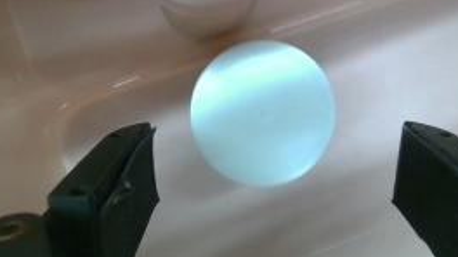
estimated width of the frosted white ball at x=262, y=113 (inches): 1.6
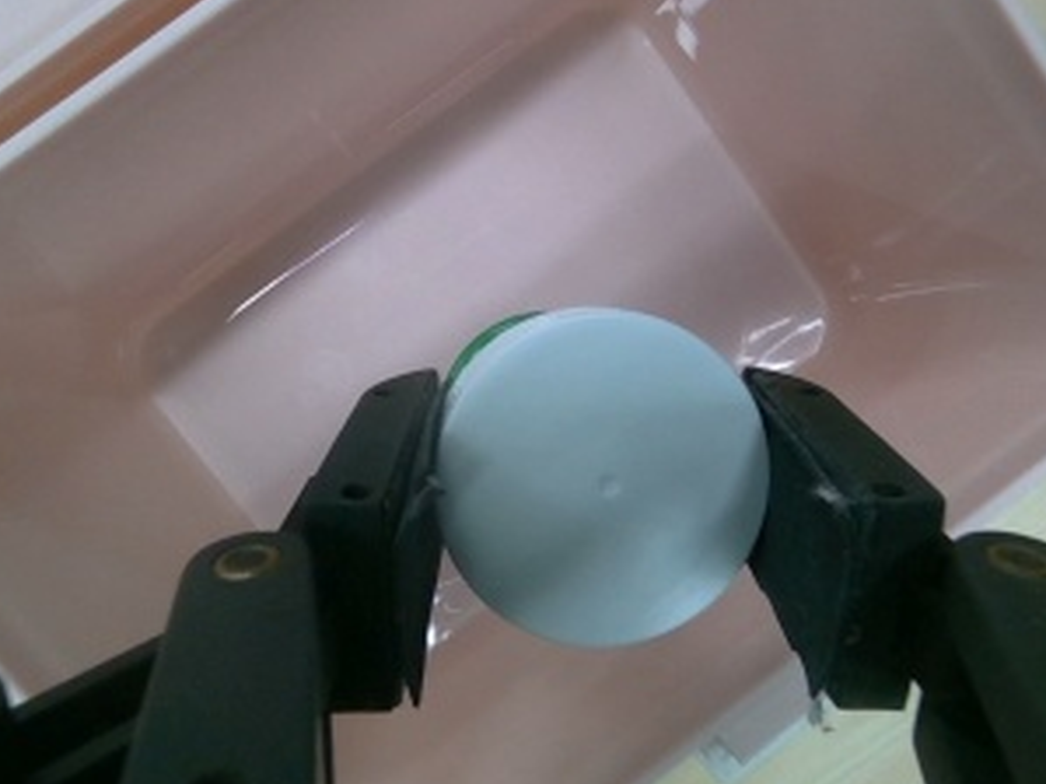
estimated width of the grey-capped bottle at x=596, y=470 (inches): 1.6
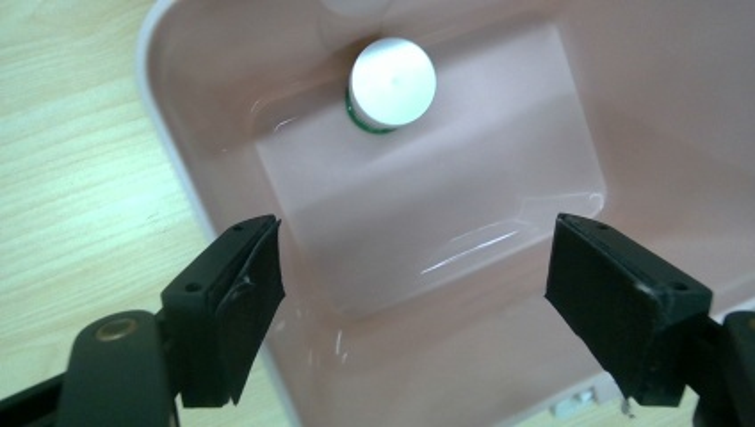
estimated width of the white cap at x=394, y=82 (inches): 1.6
